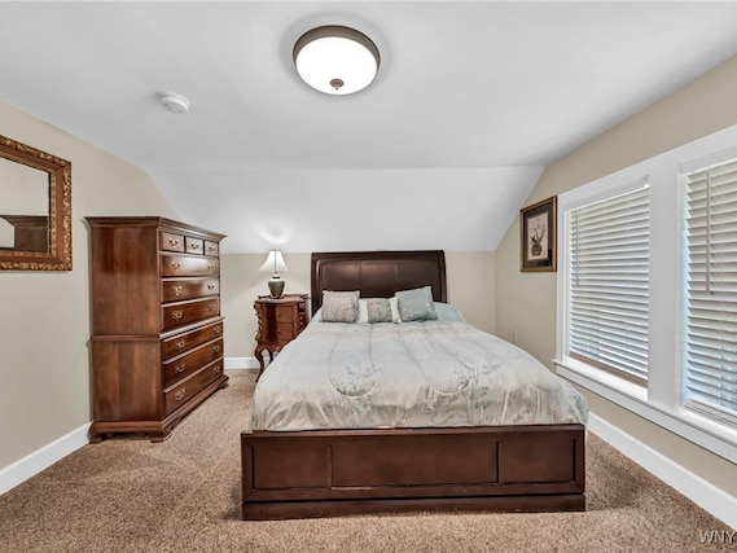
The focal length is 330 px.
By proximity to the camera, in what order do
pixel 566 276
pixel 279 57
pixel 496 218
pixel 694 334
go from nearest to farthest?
pixel 279 57, pixel 694 334, pixel 566 276, pixel 496 218

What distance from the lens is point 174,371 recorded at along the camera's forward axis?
2620 mm

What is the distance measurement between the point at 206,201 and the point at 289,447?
9.74ft

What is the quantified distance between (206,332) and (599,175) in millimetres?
3612

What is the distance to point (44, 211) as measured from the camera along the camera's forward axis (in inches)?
83.9

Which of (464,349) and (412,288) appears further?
(412,288)

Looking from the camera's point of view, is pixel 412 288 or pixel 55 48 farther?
pixel 412 288

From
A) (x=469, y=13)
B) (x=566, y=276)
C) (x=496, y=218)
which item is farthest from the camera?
(x=496, y=218)

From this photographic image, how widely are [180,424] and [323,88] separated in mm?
2725

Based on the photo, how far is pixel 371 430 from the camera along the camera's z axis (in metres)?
1.72

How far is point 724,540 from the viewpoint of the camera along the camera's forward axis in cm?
154

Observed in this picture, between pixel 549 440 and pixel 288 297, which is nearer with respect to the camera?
pixel 549 440

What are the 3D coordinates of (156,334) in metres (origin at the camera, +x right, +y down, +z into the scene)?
(-1.60, 0.44, 2.45)

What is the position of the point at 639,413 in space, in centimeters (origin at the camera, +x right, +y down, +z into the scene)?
(172, 87, 214)

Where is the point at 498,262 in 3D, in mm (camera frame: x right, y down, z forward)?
(1657, -184, 4274)

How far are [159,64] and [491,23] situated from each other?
59.6 inches

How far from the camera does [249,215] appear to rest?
3834mm

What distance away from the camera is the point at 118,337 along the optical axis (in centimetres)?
245

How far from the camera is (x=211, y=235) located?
330 cm

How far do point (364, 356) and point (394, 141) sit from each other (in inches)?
65.1

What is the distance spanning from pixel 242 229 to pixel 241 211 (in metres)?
0.29

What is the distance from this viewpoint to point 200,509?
1735 mm

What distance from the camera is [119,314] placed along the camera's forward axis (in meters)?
2.46
